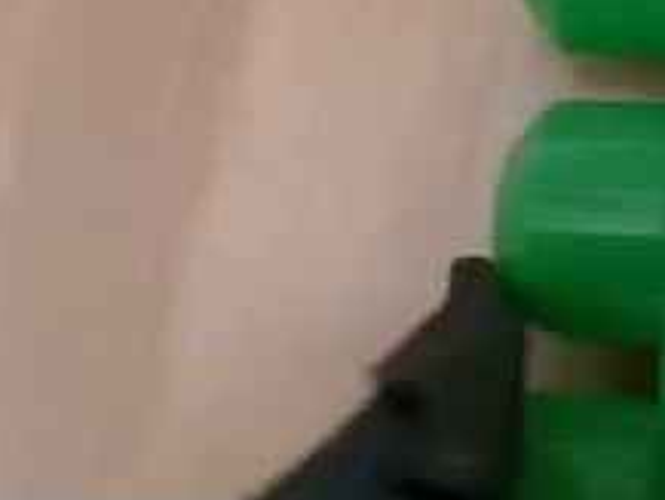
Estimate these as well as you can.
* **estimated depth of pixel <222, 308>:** 12 cm
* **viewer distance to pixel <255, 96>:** 12 cm
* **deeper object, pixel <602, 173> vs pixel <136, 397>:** pixel <136, 397>
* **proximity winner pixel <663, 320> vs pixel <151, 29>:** pixel <663, 320>
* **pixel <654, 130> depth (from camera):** 9 cm
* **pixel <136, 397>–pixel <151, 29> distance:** 4 cm
